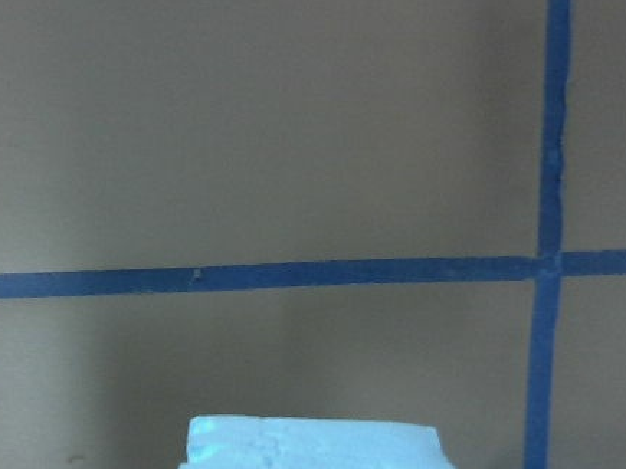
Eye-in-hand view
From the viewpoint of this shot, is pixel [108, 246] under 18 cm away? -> No.
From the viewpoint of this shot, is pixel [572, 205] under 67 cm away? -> Yes.
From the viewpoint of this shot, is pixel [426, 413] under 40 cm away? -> Yes.
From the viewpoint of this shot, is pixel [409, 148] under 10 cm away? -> No.
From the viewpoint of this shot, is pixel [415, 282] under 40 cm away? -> Yes.
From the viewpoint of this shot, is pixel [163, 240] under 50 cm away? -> Yes.
